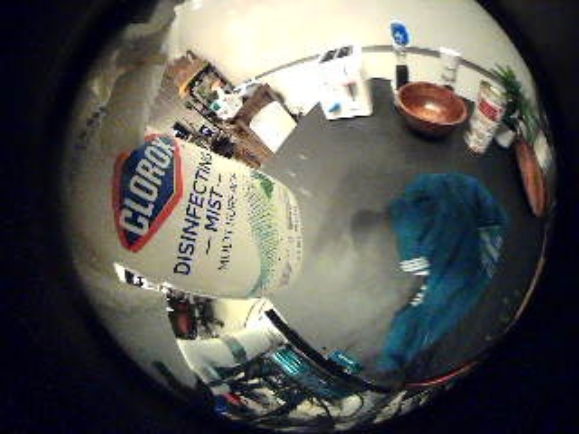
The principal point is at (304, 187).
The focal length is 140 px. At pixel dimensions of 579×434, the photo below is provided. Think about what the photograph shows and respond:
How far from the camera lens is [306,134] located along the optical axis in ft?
1.592

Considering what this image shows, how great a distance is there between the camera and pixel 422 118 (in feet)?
0.698

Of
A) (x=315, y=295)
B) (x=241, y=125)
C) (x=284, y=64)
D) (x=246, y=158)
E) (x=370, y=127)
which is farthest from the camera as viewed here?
(x=246, y=158)

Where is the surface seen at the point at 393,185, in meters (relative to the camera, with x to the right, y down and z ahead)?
(0.193, 0.008, 0.274)

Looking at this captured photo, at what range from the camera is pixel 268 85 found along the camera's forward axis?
97.1 cm

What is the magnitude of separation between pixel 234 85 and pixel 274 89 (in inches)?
31.17

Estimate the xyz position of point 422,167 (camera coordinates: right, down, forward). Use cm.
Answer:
(26.7, -3.4, 25.4)

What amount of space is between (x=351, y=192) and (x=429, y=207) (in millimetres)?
172

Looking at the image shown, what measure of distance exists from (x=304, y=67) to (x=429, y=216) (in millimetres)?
986

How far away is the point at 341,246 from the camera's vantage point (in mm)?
270

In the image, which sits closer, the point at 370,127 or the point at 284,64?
the point at 370,127

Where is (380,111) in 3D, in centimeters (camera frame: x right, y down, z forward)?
(24.1, -23.2, 38.1)

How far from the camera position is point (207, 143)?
2788 mm

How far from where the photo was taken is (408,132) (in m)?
0.306

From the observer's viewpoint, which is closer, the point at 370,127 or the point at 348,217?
the point at 348,217

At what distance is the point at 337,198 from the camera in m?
0.325

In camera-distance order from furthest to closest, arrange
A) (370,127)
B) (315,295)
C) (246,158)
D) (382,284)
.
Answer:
(246,158) > (370,127) > (315,295) > (382,284)

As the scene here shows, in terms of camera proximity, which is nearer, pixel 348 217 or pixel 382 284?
pixel 382 284

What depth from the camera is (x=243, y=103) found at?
91.6cm

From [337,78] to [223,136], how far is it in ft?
10.977

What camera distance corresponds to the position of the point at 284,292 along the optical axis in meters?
0.270

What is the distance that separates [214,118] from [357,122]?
208.6 cm

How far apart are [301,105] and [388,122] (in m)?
0.912
